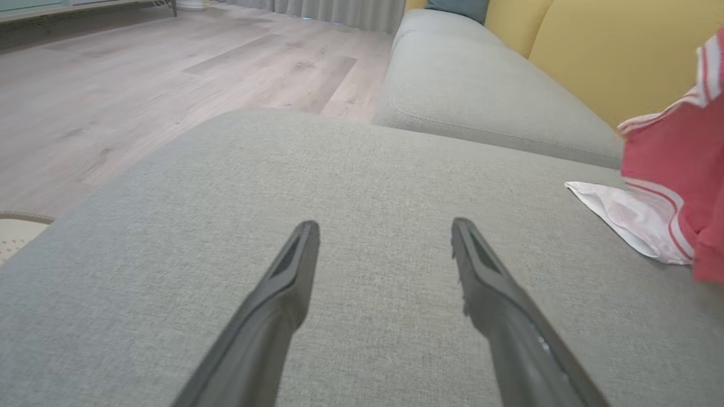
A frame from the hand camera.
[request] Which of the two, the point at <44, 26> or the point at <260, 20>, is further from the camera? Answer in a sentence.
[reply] Of the point at <44, 26> and the point at <260, 20>, the one farther from the camera is the point at <260, 20>.
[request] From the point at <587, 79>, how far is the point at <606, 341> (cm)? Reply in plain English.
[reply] Straight-line distance, the point at <587, 79> to the point at <606, 341>: 103.4 centimetres.
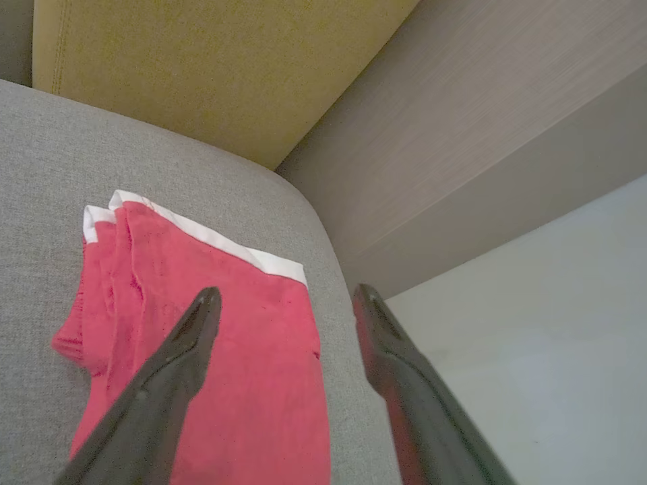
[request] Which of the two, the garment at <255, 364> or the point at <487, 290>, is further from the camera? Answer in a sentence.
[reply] Of the garment at <255, 364> and the point at <487, 290>, the one farther from the camera is the point at <487, 290>.
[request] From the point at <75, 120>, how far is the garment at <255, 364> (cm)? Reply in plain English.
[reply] Straight-line distance, the point at <75, 120> to the garment at <255, 364>: 21.9 centimetres.
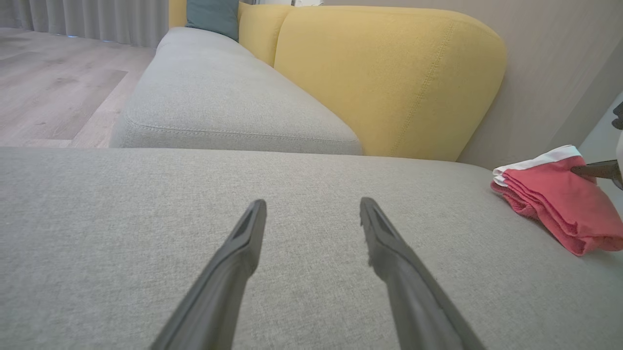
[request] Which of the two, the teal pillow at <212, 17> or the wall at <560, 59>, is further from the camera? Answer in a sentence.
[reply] Of the teal pillow at <212, 17> and the wall at <560, 59>, the one farther from the camera is the teal pillow.
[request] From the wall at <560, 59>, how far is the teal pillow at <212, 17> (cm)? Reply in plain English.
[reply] Straight-line distance, the wall at <560, 59> to the teal pillow at <212, 17>: 249.9 centimetres.
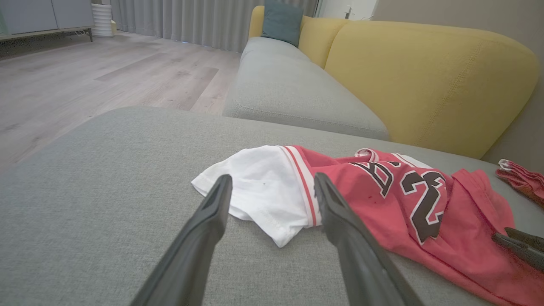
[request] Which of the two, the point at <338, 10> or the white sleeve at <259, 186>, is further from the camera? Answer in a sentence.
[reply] Of the point at <338, 10> and the white sleeve at <259, 186>, the one farther from the camera is the point at <338, 10>.
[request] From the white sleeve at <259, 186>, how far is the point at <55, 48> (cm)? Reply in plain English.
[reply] Straight-line distance, the white sleeve at <259, 186> to the point at <55, 48>: 281.6 centimetres.
